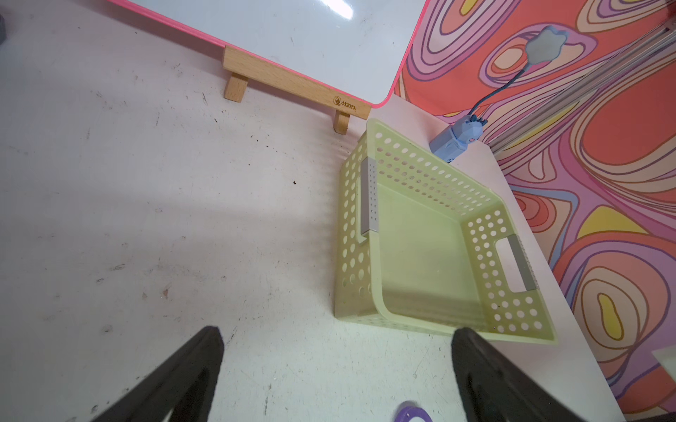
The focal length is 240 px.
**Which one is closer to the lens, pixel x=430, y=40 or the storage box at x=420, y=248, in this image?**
The storage box at x=420, y=248.

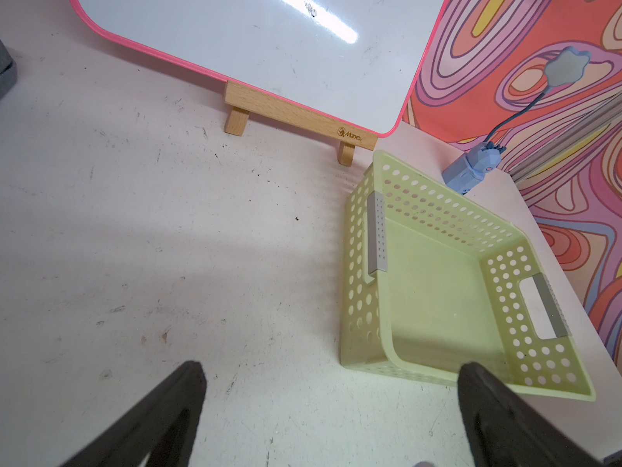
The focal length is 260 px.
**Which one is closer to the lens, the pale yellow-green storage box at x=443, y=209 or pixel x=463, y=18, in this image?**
The pale yellow-green storage box at x=443, y=209.

